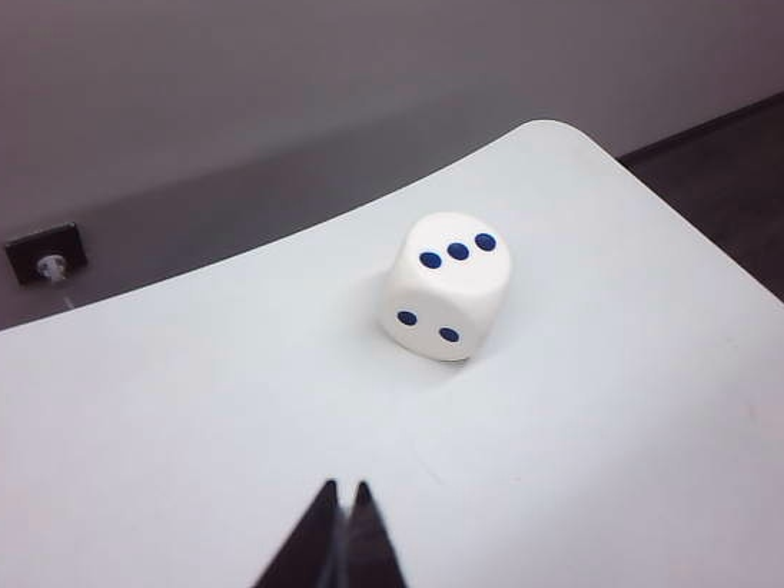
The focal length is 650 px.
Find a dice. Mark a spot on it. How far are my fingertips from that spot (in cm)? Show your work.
Where the fingertips would meet: at (343, 506), depth ≈ 9.5 cm
Dice: at (448, 285), depth ≈ 43.8 cm
Forward = object depth - fingertip depth = 43.8 - 9.5 = 34.3 cm
Right of the fingertips ≈ 3.7 cm
Down from the fingertips ≈ -1.1 cm
Total distance = √(forward² + right² + down²) = √(34.3² + 3.7² + (-1.1)²) = 34.5 cm
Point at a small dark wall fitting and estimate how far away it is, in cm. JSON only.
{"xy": [45, 249], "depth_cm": 85.6}
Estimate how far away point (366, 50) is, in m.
0.940
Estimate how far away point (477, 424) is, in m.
0.464
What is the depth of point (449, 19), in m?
0.992
